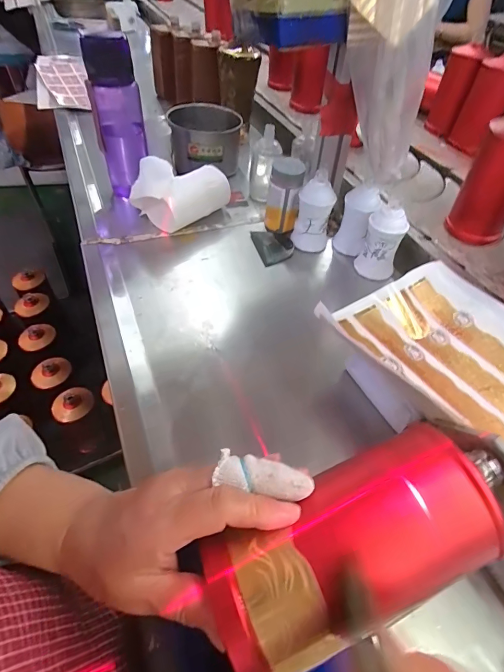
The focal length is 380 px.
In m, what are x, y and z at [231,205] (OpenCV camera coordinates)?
(-0.036, -0.238, 0.678)

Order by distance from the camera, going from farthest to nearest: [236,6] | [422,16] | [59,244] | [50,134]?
[59,244] > [50,134] > [236,6] > [422,16]

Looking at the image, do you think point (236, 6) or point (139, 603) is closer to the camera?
point (139, 603)

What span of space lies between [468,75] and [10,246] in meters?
1.594

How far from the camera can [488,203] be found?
1.808ft

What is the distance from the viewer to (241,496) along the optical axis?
0.706 feet

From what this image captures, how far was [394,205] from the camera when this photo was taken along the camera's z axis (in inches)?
19.59

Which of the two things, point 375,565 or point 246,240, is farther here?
point 246,240

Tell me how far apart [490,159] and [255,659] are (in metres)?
0.630

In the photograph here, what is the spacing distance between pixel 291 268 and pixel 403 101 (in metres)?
0.282

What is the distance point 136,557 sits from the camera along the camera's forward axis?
0.690 feet

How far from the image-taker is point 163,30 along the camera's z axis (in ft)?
2.949

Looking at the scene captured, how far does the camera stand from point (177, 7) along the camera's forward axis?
151.3 centimetres

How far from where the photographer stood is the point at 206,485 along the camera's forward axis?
0.722ft

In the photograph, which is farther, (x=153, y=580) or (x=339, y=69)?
(x=339, y=69)

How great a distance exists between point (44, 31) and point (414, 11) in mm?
1604

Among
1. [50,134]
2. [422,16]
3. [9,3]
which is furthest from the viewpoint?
[9,3]

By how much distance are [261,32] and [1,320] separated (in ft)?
3.136

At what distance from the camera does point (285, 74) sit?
3.134 ft

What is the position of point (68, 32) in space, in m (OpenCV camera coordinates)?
(-0.658, -1.093, 1.350)

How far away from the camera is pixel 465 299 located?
0.455 metres

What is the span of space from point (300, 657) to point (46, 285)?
1.147 m

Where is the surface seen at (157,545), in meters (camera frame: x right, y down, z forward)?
(-0.050, 0.112, 0.207)
